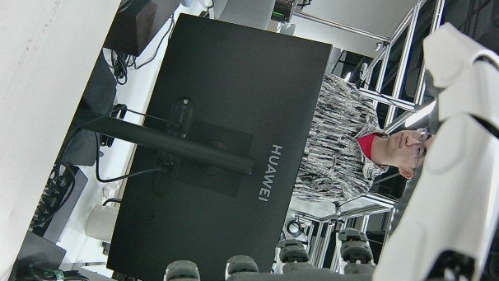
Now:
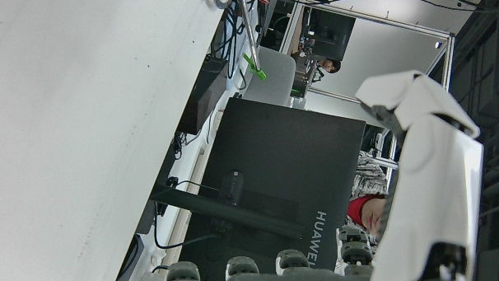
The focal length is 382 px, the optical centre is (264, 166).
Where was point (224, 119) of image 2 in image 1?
[172, 38]
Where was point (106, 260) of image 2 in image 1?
[13, 197]
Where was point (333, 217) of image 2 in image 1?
[289, 150]
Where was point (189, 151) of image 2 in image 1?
[142, 76]
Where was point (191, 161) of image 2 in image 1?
[146, 88]
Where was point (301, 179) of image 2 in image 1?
[257, 109]
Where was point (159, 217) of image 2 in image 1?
[104, 148]
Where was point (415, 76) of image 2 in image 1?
moved
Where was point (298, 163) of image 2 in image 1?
[254, 91]
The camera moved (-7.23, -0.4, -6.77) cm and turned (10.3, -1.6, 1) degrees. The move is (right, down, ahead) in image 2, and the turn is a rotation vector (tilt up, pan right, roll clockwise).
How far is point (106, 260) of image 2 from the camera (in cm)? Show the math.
In image 1: (13, 197)
Lens distortion: small
Corrected for the turn = (13, 197) rotated by (-10.3, 1.6, -1) degrees = (21, 271)
Disparity in x = 21 − 106 = -85 px
Pixels from centre = 21 − 264 = -243 px
Depth = (focal length × move right − pixels from centre × move ahead) ÷ disparity = (382 × (-7.23) − (-243) × (-6.77)) ÷ (-85) = (-2761.86 − 1645.11) ÷ (-85) = -4406.97 ÷ (-85) = 51.8 cm
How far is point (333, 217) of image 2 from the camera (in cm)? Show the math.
In image 1: (289, 150)
Lens distortion: small
Corrected for the turn = (289, 150) rotated by (-10.3, 1.6, -1) degrees = (300, 219)
Disparity in x = 300 − 333 = -33 px
Pixels from centre = 300 − 264 = 36 px
Depth = (focal length × move right − pixels from centre × move ahead) ÷ disparity = (382 × (-7.23) − 36 × (-6.77)) ÷ (-33) = (-2761.86 − (-243.72)) ÷ (-33) = -2518.14 ÷ (-33) = 76.3 cm
